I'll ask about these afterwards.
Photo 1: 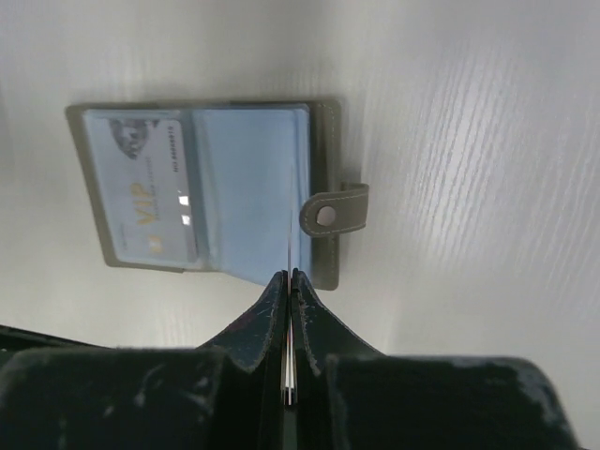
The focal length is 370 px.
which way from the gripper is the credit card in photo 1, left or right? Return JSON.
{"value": "left"}
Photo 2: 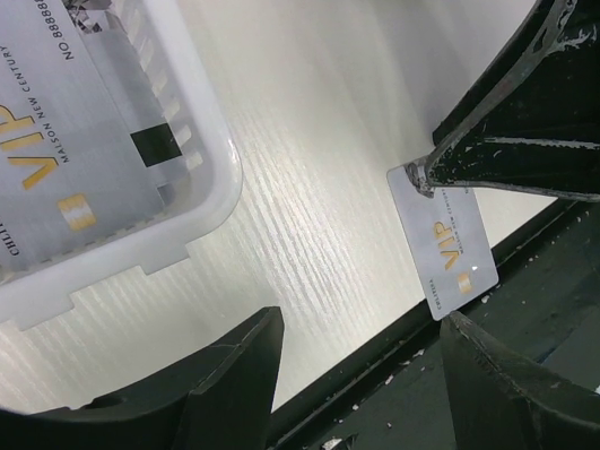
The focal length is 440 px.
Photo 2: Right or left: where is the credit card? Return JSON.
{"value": "right"}
